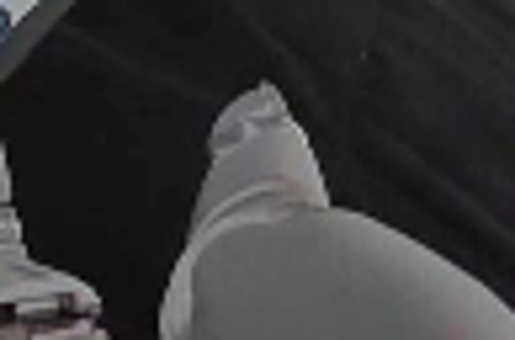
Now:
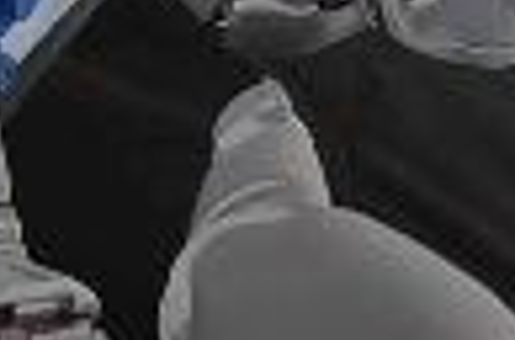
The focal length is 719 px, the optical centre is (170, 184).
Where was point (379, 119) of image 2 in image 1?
[387, 107]
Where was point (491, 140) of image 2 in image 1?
[500, 133]
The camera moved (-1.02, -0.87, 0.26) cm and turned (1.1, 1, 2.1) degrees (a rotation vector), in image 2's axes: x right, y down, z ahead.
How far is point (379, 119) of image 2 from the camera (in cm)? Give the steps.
Same point in image 1: (387, 107)
Lens distortion: too large to triangulate
Depth by eye ≈ 129.9 cm
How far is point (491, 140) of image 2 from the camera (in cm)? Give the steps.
Same point in image 1: (500, 133)
Lens distortion: too large to triangulate
Depth by eye ≈ 140.8 cm
